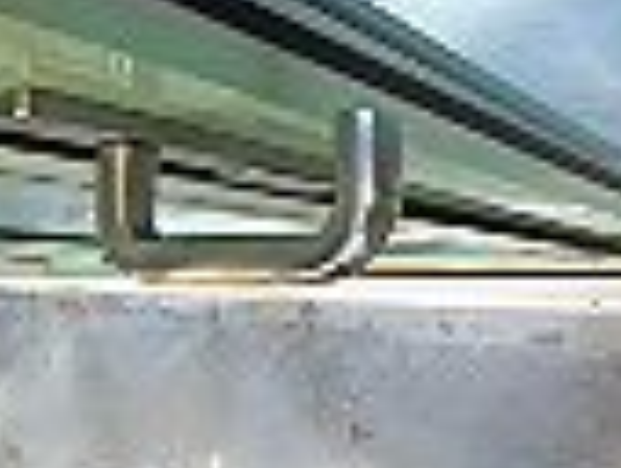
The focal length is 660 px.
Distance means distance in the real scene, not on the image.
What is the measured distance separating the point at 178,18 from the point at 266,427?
1514 mm

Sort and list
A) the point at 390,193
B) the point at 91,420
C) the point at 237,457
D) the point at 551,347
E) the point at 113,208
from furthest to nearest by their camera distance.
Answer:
the point at 91,420 → the point at 237,457 → the point at 551,347 → the point at 113,208 → the point at 390,193

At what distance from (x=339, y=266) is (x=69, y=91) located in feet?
0.38

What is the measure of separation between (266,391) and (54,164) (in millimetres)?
1406

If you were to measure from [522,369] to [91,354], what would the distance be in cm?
141.4

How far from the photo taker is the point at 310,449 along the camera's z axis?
1.53 metres

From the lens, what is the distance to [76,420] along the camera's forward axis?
2143mm

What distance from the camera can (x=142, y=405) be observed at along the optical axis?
6.344 ft

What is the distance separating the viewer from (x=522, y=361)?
1234mm

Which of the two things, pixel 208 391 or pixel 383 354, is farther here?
pixel 208 391

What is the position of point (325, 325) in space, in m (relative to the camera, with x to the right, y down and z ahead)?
(0.031, 0.209, 1.530)

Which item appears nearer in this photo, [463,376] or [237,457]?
[463,376]

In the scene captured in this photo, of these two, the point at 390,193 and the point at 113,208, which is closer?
the point at 390,193

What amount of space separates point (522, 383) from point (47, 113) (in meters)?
1.15

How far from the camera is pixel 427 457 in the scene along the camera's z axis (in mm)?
1338

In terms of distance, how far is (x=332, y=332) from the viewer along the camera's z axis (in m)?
1.52

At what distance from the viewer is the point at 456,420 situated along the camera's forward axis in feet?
4.29

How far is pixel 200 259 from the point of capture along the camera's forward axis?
0.746 feet

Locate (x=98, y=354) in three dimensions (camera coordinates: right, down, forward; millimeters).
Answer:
(-676, 384, 2097)

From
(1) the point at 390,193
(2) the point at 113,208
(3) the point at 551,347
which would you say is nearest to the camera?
(1) the point at 390,193

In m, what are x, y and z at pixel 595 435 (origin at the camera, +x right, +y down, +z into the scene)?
(0.474, 0.335, 1.143)

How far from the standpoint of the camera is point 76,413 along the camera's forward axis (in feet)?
7.05

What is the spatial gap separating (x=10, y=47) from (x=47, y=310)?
231.3 centimetres
